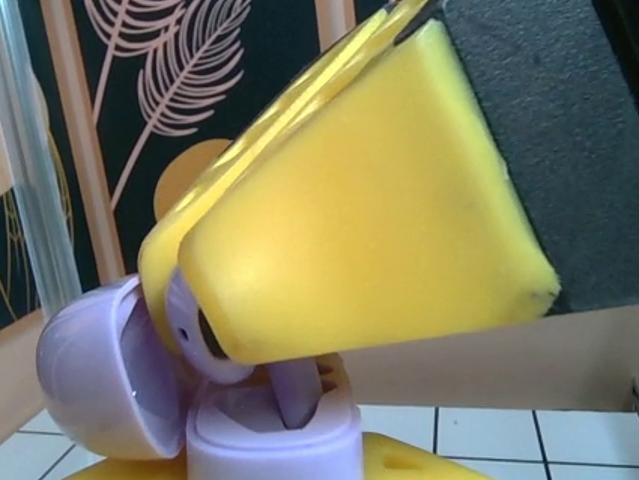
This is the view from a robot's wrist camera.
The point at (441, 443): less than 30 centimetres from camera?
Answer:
no
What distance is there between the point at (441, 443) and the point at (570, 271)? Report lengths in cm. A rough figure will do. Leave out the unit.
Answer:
58
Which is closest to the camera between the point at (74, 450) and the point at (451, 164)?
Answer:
point at (451, 164)
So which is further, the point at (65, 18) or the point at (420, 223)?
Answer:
point at (65, 18)
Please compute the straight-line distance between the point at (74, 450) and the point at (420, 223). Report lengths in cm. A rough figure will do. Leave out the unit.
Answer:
69
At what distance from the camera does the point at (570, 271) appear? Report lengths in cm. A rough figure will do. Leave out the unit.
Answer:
7
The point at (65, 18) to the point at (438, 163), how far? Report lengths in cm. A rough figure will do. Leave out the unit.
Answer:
79
